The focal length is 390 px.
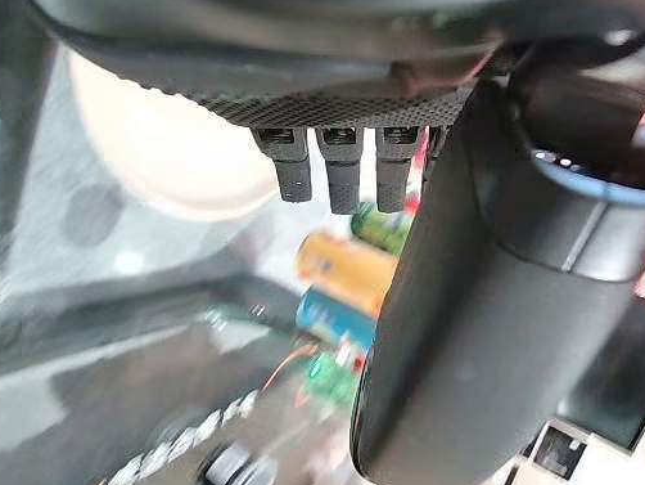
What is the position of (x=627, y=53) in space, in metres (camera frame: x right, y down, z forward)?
(0.036, -0.023, 0.043)

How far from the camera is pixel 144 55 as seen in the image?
2.19 inches

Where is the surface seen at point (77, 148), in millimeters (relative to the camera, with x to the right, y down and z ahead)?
(-142, -55, 248)

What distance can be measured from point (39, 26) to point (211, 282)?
226mm

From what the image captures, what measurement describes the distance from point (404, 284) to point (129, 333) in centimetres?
31.3

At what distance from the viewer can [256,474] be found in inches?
16.82

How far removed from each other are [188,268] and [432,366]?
1.046ft

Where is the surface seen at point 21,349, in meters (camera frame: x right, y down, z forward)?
(-0.186, 0.067, 0.268)

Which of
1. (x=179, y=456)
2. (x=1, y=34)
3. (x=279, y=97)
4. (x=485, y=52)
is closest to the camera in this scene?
(x=485, y=52)

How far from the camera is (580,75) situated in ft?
0.144

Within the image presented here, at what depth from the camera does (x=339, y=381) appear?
20.00 inches

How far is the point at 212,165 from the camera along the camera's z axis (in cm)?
30.3

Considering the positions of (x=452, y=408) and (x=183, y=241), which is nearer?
(x=452, y=408)

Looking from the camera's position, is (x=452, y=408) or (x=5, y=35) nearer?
(x=452, y=408)

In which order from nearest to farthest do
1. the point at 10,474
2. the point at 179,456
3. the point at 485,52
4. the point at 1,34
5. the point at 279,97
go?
the point at 485,52 → the point at 279,97 → the point at 1,34 → the point at 10,474 → the point at 179,456

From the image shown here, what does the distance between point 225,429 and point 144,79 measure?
48.4cm

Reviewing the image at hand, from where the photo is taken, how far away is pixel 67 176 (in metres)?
0.251

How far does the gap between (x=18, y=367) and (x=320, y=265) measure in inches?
9.59

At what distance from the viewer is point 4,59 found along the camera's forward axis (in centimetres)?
20.4

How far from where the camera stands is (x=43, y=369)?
0.285m

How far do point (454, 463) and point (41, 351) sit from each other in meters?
0.293

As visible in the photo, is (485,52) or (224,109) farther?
(224,109)

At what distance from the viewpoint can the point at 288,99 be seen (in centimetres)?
7.5
